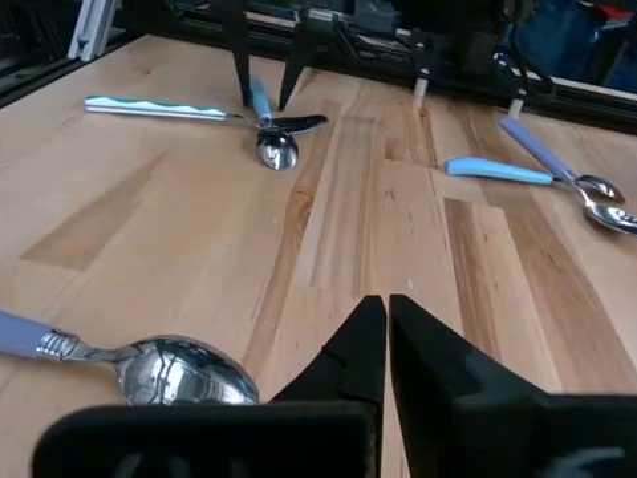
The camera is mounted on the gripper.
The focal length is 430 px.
Q1. distance from camera to the point at (242, 355)? Say it as you would aloud.
A1. One hundred eighty-three millimetres

Q2. Range to the point at (483, 295)? Say it as you would aloud.
A2. Two hundred thirty millimetres

Q3. i need the depth for the point at (408, 320)
Say it as you would aloud.
A3. Eighty-six millimetres

Q4. Tell me which of the point at (181, 422) and the point at (320, 178) sits nearer to the lens.
A4. The point at (181, 422)

